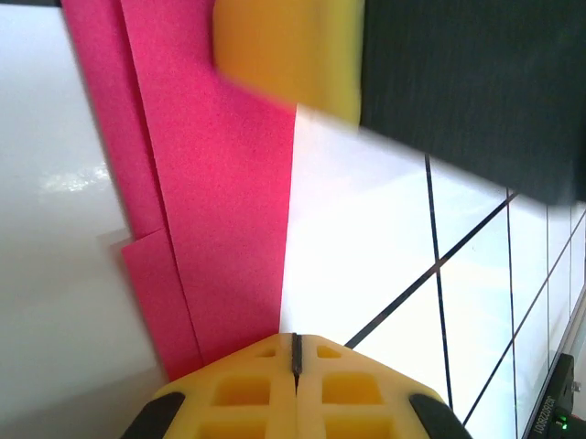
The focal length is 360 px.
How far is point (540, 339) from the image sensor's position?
311 millimetres

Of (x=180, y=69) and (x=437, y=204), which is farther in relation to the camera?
(x=437, y=204)

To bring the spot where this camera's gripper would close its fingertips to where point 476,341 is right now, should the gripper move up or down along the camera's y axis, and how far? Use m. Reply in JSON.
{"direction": "down", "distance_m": 0.033}

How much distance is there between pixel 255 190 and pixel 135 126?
3.0 centimetres

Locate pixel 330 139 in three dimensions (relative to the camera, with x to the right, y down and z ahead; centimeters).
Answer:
(1.2, -2.4, 10.6)

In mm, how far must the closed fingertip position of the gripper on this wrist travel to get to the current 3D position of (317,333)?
15

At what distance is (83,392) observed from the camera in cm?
6.4

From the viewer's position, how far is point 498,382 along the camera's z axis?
0.234 m

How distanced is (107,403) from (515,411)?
30.5 cm

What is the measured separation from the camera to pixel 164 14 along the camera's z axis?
2.68 inches

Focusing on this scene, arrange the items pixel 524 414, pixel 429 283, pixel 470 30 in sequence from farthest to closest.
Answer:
pixel 524 414, pixel 429 283, pixel 470 30

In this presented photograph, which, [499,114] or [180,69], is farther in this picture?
[180,69]

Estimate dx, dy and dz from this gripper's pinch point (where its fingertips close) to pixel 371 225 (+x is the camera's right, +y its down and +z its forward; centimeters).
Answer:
(2.6, -3.3, 2.9)

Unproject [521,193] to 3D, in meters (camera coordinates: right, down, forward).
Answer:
(0.034, -0.004, 0.052)

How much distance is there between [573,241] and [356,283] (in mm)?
395

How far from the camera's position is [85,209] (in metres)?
0.063

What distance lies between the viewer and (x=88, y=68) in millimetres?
61

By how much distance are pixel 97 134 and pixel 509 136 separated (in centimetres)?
6.6

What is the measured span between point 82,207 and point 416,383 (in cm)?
6.8

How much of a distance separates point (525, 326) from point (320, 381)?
0.890 ft

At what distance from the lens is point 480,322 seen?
20.3 cm

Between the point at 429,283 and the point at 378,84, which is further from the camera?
the point at 429,283

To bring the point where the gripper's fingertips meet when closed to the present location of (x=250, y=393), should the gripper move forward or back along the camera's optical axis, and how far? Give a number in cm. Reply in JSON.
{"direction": "back", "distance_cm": 2.2}

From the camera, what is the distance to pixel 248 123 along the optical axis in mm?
84

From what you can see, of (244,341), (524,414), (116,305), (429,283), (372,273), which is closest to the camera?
(116,305)

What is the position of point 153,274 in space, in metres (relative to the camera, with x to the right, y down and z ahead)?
(-0.027, 0.011, 0.071)

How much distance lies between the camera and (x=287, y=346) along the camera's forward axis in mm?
83
